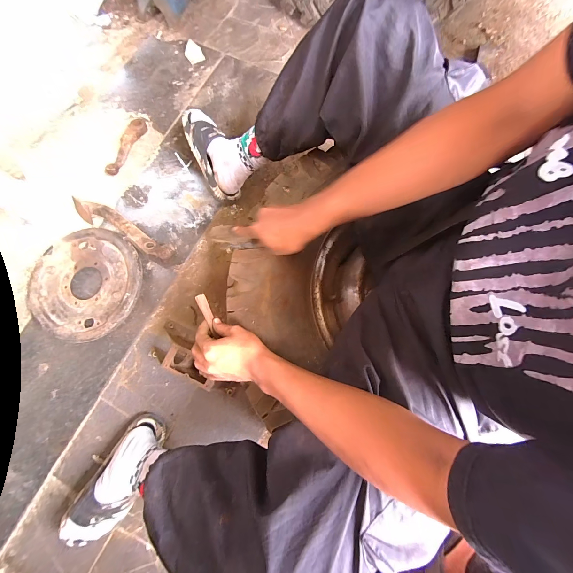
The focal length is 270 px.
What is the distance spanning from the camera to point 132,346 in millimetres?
674

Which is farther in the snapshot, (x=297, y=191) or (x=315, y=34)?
(x=297, y=191)

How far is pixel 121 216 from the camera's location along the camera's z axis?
0.741m

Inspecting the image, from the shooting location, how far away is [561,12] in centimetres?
79.3

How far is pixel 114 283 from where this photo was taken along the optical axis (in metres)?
0.688

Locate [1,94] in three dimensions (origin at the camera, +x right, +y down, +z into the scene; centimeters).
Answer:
(-126.4, -85.0, 118.6)

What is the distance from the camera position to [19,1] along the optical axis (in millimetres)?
1094

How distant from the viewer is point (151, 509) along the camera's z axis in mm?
429

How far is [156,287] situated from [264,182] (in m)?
0.425

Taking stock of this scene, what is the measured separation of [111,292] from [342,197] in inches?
24.75

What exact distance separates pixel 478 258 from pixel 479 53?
36.87 inches

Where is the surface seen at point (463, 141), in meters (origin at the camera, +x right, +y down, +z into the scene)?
(0.191, -0.157, 0.290)

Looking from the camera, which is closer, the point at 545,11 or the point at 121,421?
the point at 121,421

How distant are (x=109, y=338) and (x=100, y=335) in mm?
26

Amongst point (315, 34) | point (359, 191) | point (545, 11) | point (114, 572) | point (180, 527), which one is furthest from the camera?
point (545, 11)

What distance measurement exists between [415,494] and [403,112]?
0.465 metres

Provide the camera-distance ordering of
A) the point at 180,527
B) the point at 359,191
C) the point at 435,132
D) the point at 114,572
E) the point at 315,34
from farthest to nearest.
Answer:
1. the point at 114,572
2. the point at 315,34
3. the point at 180,527
4. the point at 359,191
5. the point at 435,132

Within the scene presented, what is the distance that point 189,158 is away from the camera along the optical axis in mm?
804

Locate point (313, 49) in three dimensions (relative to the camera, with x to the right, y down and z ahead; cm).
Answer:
(4.4, -39.0, 44.0)

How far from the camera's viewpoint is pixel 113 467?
51.5 centimetres

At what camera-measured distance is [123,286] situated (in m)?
0.685

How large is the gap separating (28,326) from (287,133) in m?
0.783

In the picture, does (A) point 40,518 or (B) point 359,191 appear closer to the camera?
(B) point 359,191
